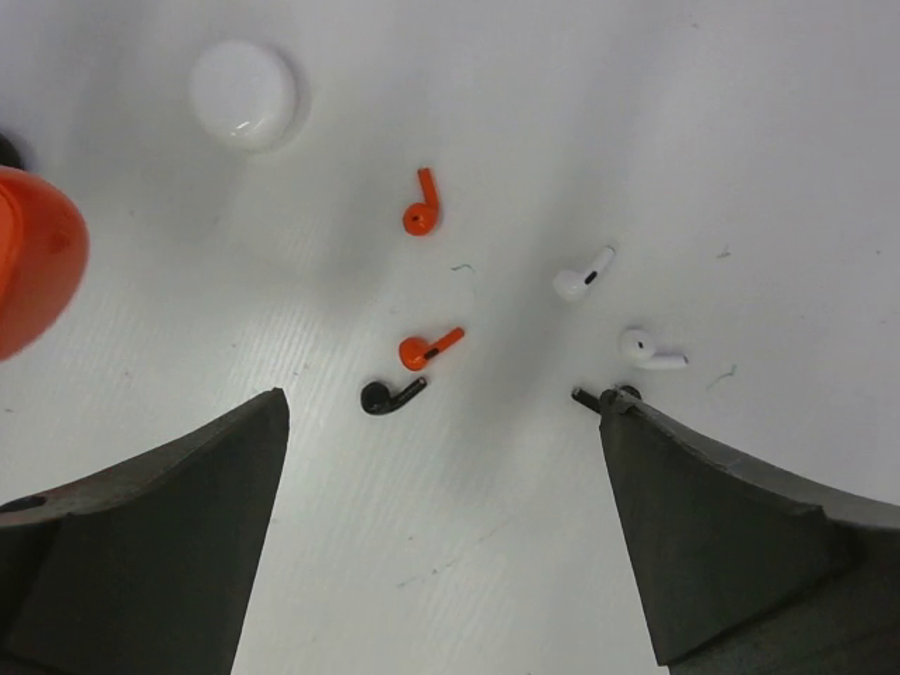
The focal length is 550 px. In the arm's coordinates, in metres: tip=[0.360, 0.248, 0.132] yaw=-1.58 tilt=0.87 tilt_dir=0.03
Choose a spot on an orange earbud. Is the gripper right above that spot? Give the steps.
Orange earbud: at (419, 218)
Where the gripper would land: (456, 368)
Error right in the picture ≈ -0.016 m
Error up in the picture ≈ 0.071 m
Picture right, in the arm's axes = (cos(yaw), sin(yaw)) = (cos(-1.58), sin(-1.58)) = (-0.009, -1.000)
Picture up, in the arm's axes = (-sin(yaw), cos(yaw)) = (1.000, -0.009)
Move = error right × picture right + error up × picture up = -0.016 × (-0.009, -1.000) + 0.071 × (1.000, -0.009) = (0.071, 0.015) m
Target = tip + move = (0.360, 0.248) + (0.071, 0.015) = (0.431, 0.263) m
Length of the move = √(0.071² + 0.015²) = 0.073 m
Lined up (within 0.02 m)? 0.073 ≥ 0.02, so no
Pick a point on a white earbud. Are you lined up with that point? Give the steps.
White earbud: at (573, 284)
Where the gripper would land: (456, 368)
Error right in the picture ≈ 0.055 m
Error up in the picture ≈ 0.040 m
Picture right, in the arm's axes = (cos(yaw), sin(yaw)) = (cos(-1.58), sin(-1.58)) = (-0.009, -1.000)
Picture up, in the arm's axes = (-sin(yaw), cos(yaw)) = (1.000, -0.009)
Move = error right × picture right + error up × picture up = 0.055 × (-0.009, -1.000) + 0.040 × (1.000, -0.009) = (0.040, -0.055) m
Target = tip + move = (0.360, 0.248) + (0.040, -0.055) = (0.400, 0.193) m
Length of the move = √(0.040² + (-0.055)²) = 0.068 m
Lined up (within 0.02 m)? 0.068 ≥ 0.02, so no
